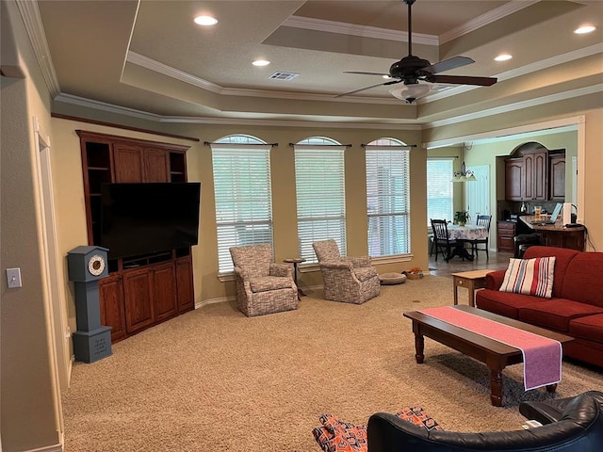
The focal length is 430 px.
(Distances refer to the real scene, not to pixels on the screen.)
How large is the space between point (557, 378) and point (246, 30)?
3720 mm

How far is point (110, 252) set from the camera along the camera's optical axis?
15.7 feet

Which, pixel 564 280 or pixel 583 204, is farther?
pixel 583 204

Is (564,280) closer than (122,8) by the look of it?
No

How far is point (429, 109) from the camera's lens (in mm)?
7164

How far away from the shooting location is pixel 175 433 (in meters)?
3.01

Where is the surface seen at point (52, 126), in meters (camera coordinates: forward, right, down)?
(4.18, -2.40, -0.96)

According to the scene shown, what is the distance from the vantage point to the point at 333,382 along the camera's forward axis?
12.2ft

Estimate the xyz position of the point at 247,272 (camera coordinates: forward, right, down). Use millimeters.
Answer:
(6152, -768, 661)

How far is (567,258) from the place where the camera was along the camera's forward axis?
179 inches

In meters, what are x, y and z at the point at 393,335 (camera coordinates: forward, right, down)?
(4.87, 1.03, 1.23)

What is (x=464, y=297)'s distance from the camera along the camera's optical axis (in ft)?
21.3

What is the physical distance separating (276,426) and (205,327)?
2.58 metres

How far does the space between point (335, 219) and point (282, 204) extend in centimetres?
105

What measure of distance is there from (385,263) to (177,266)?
380cm

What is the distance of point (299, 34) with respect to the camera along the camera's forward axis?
13.9 feet

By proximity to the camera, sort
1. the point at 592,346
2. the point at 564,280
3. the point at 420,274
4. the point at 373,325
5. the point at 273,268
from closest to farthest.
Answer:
the point at 592,346, the point at 564,280, the point at 373,325, the point at 273,268, the point at 420,274

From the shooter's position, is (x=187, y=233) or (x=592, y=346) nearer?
(x=592, y=346)

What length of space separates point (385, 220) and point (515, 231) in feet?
14.9

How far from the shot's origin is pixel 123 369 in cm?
416

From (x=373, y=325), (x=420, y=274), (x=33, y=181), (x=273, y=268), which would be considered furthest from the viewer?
(x=420, y=274)

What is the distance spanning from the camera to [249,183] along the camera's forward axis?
6848 mm

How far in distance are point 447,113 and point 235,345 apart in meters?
4.93
